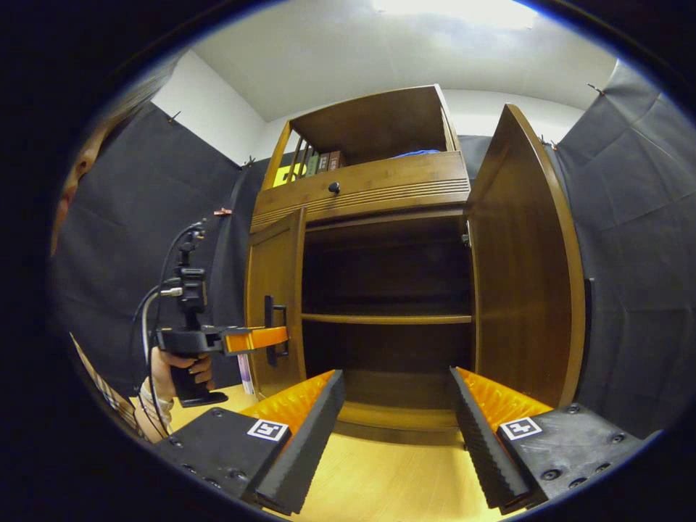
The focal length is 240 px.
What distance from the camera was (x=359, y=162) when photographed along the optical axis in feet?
3.195

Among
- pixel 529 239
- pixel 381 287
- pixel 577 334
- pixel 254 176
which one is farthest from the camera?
pixel 254 176

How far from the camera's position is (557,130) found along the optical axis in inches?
32.67

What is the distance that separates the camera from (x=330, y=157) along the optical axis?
2.779ft

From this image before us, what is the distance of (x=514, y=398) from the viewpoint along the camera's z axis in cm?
7.2

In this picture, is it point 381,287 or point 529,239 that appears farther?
point 381,287

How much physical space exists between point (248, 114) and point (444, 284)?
2446mm

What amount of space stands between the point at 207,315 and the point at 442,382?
103.1cm

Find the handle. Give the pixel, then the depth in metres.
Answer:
(269, 313), 0.327 metres

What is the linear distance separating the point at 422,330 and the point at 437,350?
0.093 meters

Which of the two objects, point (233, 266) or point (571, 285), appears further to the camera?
point (233, 266)

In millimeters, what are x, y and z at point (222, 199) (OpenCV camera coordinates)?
(-732, -387, 1146)

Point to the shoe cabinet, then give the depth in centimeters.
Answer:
[370,188], 47.2 centimeters

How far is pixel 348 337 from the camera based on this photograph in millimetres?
788

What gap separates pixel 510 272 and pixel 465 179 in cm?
28.4

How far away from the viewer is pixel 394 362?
697 mm

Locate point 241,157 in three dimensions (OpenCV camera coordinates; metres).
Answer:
(-1.001, -1.028, 1.744)

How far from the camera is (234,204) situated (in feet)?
3.819

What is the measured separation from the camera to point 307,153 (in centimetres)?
88.8

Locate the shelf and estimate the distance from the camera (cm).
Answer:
(385, 318), 40.5 cm
